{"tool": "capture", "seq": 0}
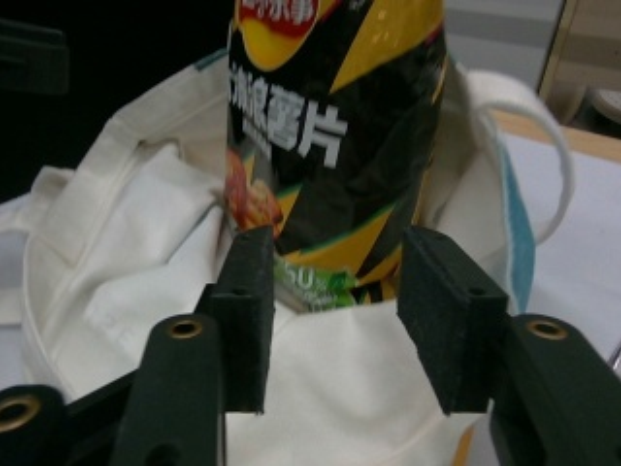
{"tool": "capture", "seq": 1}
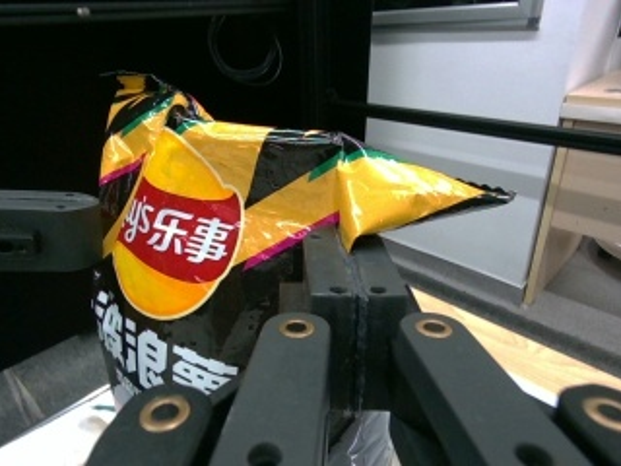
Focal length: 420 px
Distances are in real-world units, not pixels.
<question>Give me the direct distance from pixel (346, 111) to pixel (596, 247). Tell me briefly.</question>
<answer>Straight line: 1.301m.</answer>
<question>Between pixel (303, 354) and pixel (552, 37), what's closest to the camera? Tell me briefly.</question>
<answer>pixel (303, 354)</answer>
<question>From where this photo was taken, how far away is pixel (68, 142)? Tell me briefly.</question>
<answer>The camera is 1.130m from pixel (68, 142).</answer>
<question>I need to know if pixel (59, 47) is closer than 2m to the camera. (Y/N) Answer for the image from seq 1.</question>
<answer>Y</answer>
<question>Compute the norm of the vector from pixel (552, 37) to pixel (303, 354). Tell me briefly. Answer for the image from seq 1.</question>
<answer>That's roughly 1.426m.</answer>
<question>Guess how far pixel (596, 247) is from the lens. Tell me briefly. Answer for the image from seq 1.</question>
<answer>It's 1.855m away.</answer>
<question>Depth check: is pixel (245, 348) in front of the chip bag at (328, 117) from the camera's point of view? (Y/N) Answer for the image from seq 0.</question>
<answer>Y</answer>
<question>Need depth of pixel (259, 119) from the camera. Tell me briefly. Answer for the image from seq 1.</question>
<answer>Around 1.524m.</answer>
